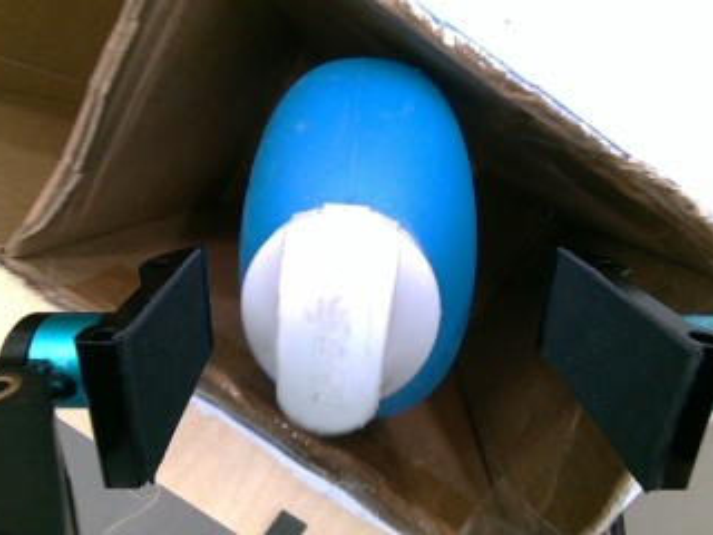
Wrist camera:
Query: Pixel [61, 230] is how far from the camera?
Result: about 12 centimetres
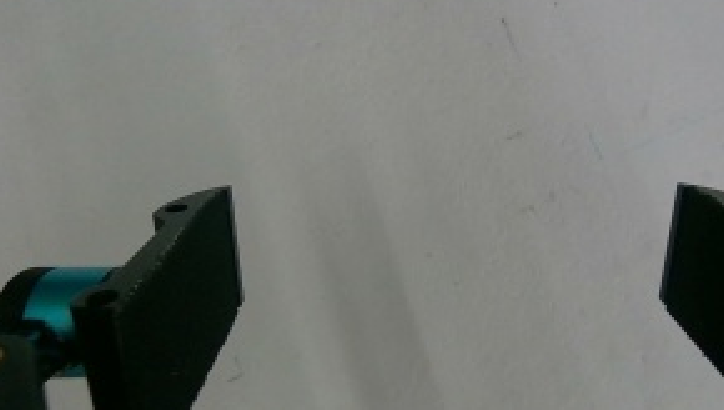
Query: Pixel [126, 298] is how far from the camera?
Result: about 7 centimetres
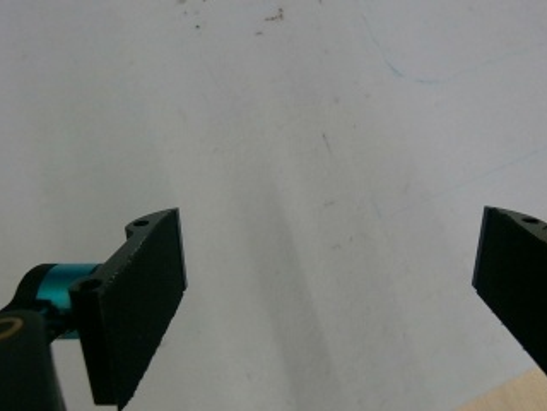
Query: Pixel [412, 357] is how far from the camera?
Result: about 22 centimetres
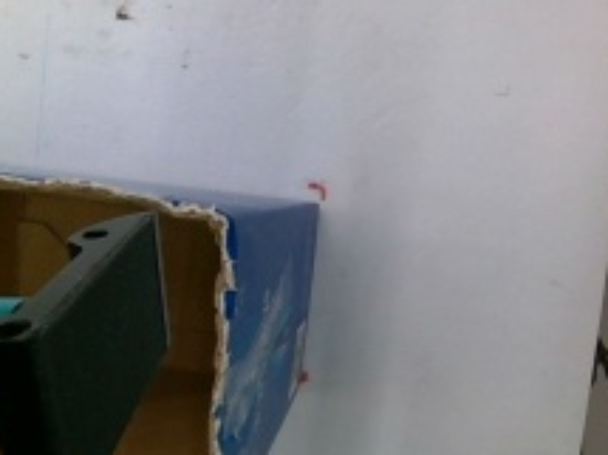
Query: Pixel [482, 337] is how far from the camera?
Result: about 30 centimetres
